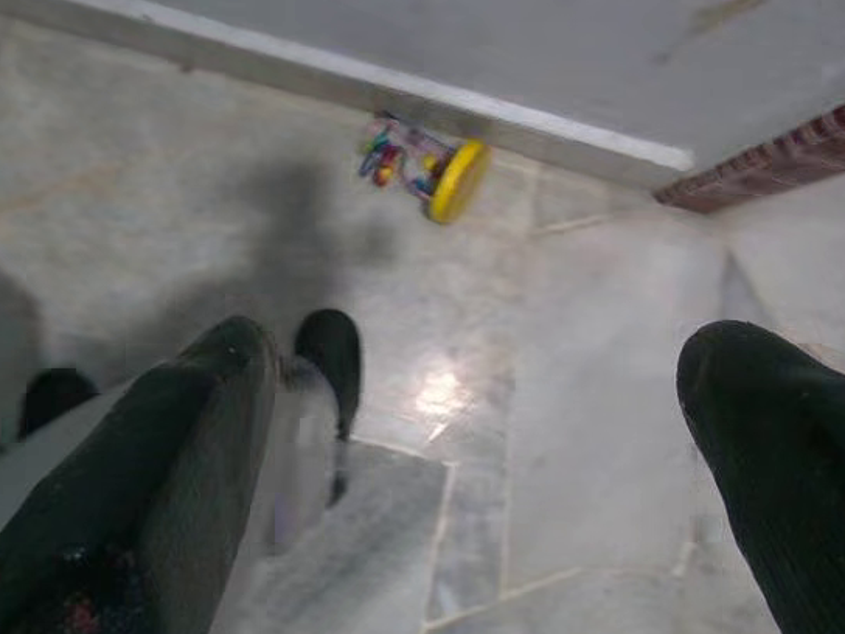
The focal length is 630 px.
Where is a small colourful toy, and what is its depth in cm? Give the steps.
Location: (398, 146)
Edge pixels: (365, 153), (477, 187)
Span in pixels = sqrt((477 - 365)**2 + (187 - 153)**2) = 117 px
Real span ~ 11.9 cm
Depth = focal length * real span / span in pixels = 630 * 11.9 / 117 = 64.1 cm
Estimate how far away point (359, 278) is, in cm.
64.5
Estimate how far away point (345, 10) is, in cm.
45.8
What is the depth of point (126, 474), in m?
0.062
